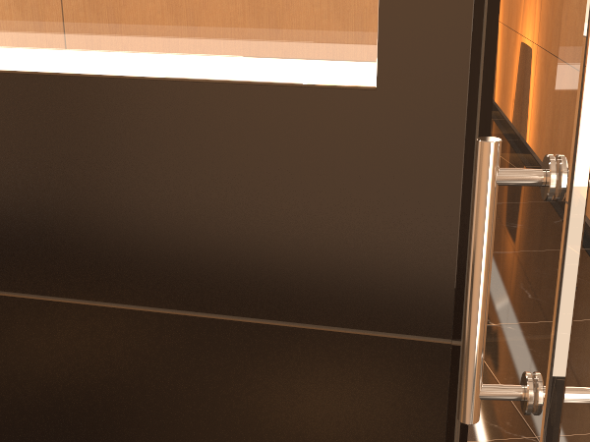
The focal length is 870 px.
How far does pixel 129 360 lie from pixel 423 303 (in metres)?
0.71

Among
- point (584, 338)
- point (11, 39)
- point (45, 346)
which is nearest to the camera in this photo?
point (11, 39)

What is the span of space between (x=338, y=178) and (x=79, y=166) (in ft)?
1.89

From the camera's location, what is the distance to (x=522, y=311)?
1003 mm

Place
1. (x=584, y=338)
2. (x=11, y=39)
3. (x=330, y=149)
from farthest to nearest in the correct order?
(x=584, y=338)
(x=11, y=39)
(x=330, y=149)

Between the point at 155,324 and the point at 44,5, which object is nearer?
the point at 44,5

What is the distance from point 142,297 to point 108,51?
541 mm

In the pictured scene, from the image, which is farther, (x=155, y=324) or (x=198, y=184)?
(x=155, y=324)

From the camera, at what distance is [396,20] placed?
164 centimetres

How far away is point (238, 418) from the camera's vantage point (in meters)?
2.00

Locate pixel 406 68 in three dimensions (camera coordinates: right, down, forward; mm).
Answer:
(212, -290, 1663)

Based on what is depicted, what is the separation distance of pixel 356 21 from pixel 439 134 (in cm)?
27

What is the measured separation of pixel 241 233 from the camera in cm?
186

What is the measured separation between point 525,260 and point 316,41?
837mm

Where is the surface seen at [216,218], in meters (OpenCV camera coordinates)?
(-0.17, 0.00, 1.86)

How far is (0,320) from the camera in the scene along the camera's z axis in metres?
2.09

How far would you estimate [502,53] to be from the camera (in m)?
1.22

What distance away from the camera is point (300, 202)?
180 centimetres

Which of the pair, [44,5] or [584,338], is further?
[584,338]

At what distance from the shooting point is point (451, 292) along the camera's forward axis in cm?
177

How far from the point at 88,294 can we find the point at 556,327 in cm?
137

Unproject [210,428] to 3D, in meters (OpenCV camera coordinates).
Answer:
(-0.20, 0.49, 2.03)

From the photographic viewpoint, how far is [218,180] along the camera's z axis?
1835 mm
